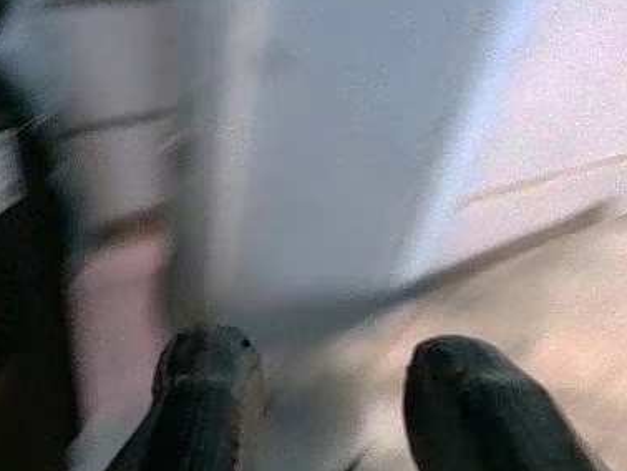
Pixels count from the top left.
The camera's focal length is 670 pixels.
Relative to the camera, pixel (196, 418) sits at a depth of 3 inches.
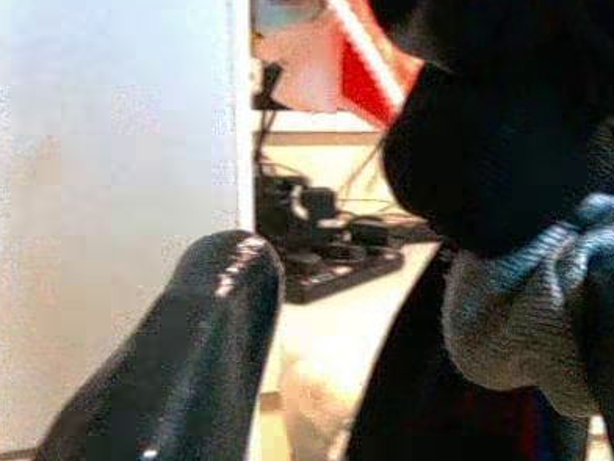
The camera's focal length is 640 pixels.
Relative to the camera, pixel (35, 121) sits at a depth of 12 inches.
